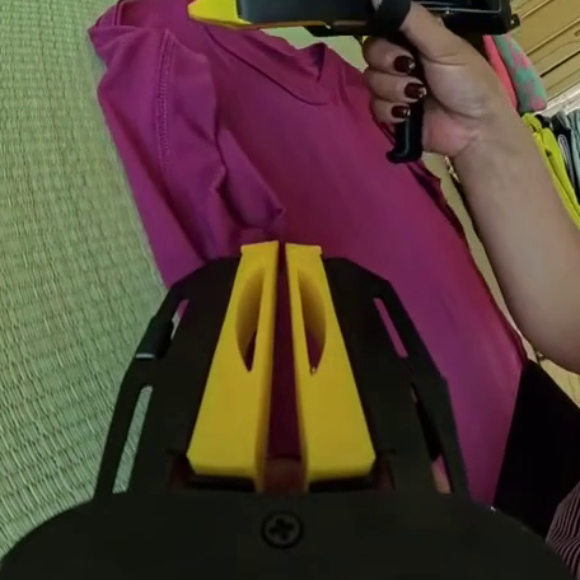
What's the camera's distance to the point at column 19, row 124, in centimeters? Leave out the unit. 14.6
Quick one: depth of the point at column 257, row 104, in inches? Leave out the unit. 11.6
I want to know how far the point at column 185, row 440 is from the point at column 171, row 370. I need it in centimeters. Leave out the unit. 1.8
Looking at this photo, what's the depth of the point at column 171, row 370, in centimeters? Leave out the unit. 8.0
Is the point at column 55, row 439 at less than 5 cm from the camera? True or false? false
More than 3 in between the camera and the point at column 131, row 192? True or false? true
